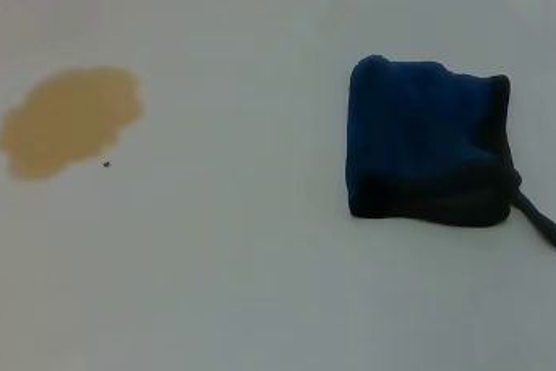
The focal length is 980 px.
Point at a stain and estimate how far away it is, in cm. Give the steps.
Position in the image: (70, 120)
Endpoints: (4, 151), (136, 85)
Apparent size = √((136 - 4)² + (151 - 85)²) = 148 px
Actual size ≈ 9.1 cm
Distance = focal length × actual size / apparent size = 980 × 9.1 / 148 = 60.3 cm
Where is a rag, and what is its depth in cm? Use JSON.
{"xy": [427, 159], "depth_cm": 57.0}
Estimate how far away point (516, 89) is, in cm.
62.0
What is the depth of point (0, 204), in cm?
58.3
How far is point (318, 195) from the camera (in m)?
0.581
